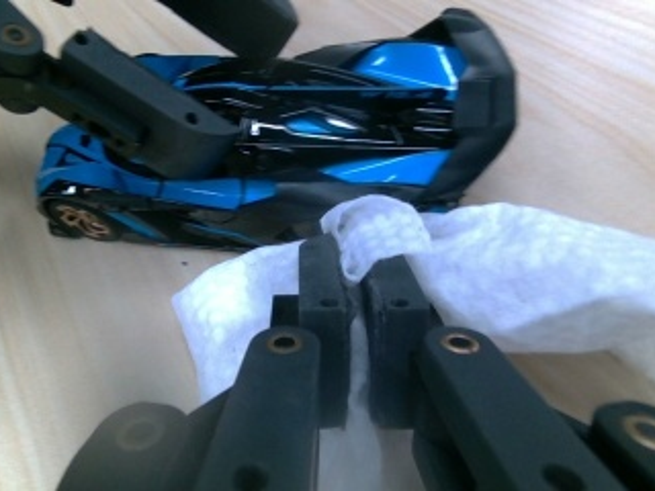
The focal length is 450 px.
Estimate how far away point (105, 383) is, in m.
0.120
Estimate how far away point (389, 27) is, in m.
0.182
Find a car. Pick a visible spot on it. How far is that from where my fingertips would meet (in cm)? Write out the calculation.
Where the fingertips would meet: pixel (341, 270), depth ≈ 11.2 cm
Car: pixel (371, 117), depth ≈ 11.3 cm
Forward = object depth - fingertip depth = 11.3 - 11.2 = 0.1 cm
Right of the fingertips ≈ 0.8 cm
Down from the fingertips ≈ -3.9 cm
Total distance = √(forward² + right² + down²) = √(0.1² + 0.8² + (-3.9)²) = 4.0 cm
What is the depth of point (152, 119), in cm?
9.6
